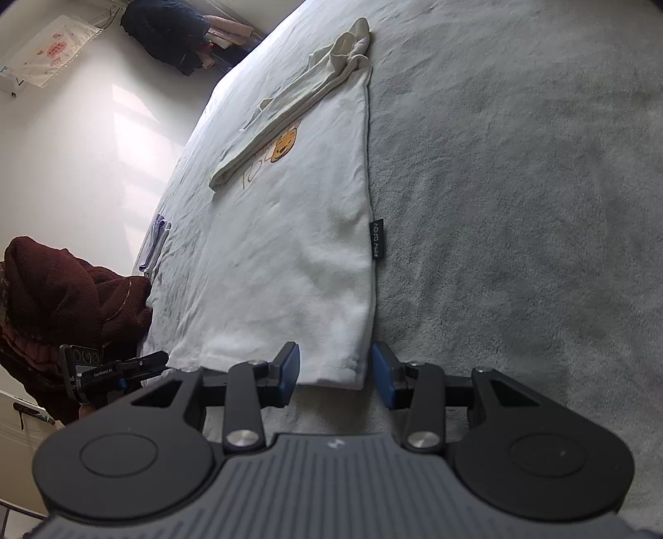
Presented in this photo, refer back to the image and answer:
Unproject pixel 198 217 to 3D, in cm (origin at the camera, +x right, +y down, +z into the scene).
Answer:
(-27.8, -11.9, 58.2)

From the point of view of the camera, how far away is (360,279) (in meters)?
0.18

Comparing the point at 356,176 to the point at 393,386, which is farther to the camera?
the point at 356,176

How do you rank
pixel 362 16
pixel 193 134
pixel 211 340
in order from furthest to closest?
1. pixel 193 134
2. pixel 362 16
3. pixel 211 340

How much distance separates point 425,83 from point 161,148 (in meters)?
2.42

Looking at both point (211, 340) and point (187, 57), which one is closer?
point (211, 340)

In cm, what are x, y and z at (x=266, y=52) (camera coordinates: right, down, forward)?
(-26.2, -87.1, 95.4)

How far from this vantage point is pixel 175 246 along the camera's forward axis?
648 mm

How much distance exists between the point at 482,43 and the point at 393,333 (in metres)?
0.23

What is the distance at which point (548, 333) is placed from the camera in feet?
0.32

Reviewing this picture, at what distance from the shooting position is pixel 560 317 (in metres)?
0.10

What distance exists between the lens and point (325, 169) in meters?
0.25

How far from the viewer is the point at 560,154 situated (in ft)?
0.36

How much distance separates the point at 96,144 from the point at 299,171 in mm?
2302

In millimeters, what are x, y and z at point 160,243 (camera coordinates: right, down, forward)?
(-516, -94, 816)

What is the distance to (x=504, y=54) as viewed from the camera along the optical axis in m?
0.15

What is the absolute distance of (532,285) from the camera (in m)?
0.11

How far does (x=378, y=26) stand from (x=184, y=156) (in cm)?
136.7

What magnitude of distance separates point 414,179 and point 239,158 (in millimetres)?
360

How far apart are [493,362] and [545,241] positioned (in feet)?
0.18

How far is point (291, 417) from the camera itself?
186 millimetres

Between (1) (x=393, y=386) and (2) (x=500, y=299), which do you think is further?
(2) (x=500, y=299)

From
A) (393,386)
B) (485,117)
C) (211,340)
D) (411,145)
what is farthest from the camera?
(211,340)
